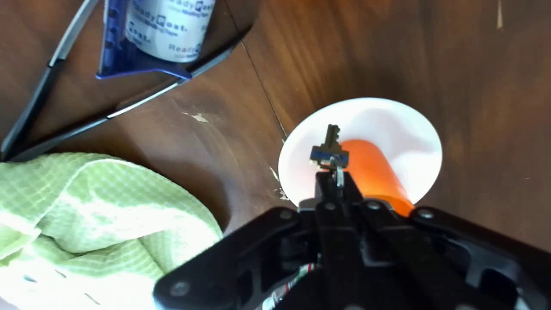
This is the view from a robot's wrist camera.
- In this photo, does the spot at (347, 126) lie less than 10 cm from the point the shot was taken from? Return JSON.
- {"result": false}
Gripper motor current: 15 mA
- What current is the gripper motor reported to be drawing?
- The gripper motor is reported to be drawing 15 mA.
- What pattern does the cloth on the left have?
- It has a checked pattern of fine, pale lines.
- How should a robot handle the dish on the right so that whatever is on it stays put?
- Keep it level and move it slowly, so nothing rolls or slides off.
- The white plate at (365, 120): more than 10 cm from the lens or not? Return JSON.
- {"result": true}
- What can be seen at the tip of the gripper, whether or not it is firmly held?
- A small, dark, key-like piece is at the gripper's tip.
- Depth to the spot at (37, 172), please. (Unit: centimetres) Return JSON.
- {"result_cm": 31.0}
